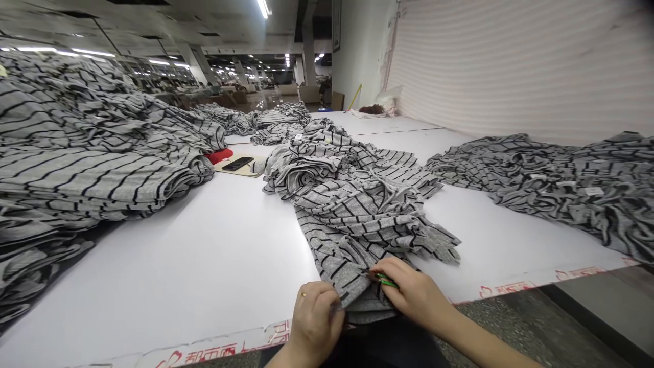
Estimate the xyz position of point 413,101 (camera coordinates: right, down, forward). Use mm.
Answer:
(870, -1099, 1582)

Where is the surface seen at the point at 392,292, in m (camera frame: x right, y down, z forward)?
(0.104, 0.226, 0.251)

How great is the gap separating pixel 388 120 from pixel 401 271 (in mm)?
1860

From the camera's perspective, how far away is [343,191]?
436 mm

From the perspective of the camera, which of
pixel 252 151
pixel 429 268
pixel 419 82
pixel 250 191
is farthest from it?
pixel 419 82

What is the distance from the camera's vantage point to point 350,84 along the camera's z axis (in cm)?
272.7

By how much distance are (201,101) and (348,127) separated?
9.98 metres

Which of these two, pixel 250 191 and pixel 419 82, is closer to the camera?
pixel 250 191

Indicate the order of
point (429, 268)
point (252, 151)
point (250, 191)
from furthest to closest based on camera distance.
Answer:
point (252, 151)
point (250, 191)
point (429, 268)

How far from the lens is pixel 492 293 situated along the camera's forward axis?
32.3 centimetres

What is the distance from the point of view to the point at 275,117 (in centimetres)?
122.9

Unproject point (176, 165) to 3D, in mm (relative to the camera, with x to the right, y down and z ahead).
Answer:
(-504, -85, 533)

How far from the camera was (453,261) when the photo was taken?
0.36m

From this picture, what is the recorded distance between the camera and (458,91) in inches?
47.60

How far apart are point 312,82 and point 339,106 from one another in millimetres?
6882

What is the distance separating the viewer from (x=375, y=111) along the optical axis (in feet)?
5.73

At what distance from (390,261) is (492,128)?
155.0 centimetres

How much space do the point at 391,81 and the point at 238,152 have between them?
6.659 ft

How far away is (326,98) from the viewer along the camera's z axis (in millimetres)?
6999

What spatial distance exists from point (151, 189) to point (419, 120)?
2.00 m

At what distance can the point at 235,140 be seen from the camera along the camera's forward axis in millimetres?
1209

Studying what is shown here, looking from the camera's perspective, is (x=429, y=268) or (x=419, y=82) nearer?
(x=429, y=268)
